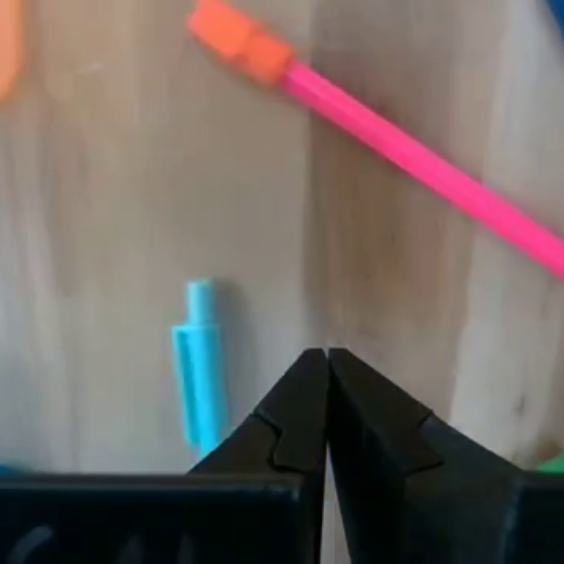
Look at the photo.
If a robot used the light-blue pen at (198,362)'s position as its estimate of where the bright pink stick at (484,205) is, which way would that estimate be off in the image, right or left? left
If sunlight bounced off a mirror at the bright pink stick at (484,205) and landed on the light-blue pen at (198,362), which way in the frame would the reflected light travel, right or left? left
